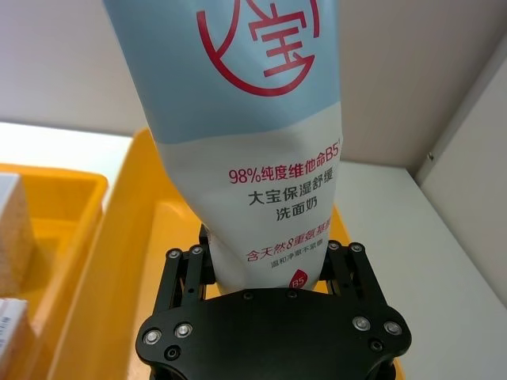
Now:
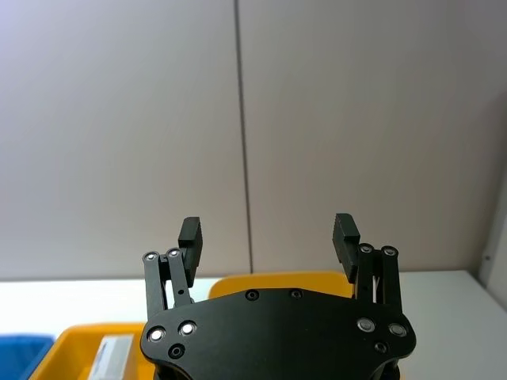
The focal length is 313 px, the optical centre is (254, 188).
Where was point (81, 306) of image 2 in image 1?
out of view
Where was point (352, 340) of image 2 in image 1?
on the gripper
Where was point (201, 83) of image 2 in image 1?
out of view
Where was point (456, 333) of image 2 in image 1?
[388, 221]
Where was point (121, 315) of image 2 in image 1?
[15, 162]
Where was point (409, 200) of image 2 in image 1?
[381, 80]
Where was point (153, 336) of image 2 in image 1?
on the gripper
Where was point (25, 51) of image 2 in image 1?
out of view
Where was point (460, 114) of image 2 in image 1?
out of view
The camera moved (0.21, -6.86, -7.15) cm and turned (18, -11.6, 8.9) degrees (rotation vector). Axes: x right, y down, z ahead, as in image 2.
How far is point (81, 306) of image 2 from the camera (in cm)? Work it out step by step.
In image 1: out of view, so can't triangulate
Estimated depth ≈ 53.6 cm
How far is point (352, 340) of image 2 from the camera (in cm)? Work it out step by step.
In image 1: it moves with the camera, so can't triangulate
Estimated depth ≈ 10.1 cm
